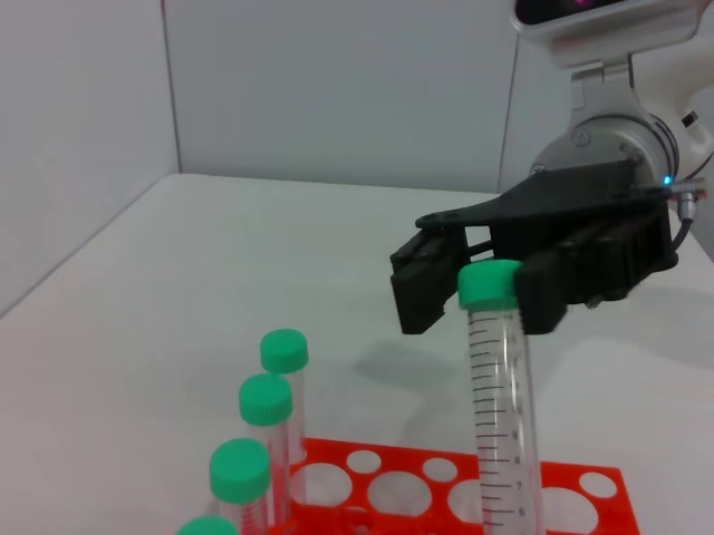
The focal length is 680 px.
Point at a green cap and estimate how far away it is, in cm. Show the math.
Position in the image: (241, 459)
Edges: (240, 439), (240, 504)
Apparent size = 504 - 439 = 65 px
Physical size ≈ 2.2 cm
Depth = focal length · physical size / apparent size = 680 · 2.2 / 65 = 23.0 cm
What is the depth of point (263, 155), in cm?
78.7
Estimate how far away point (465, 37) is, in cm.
69.6
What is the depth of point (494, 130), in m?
0.741
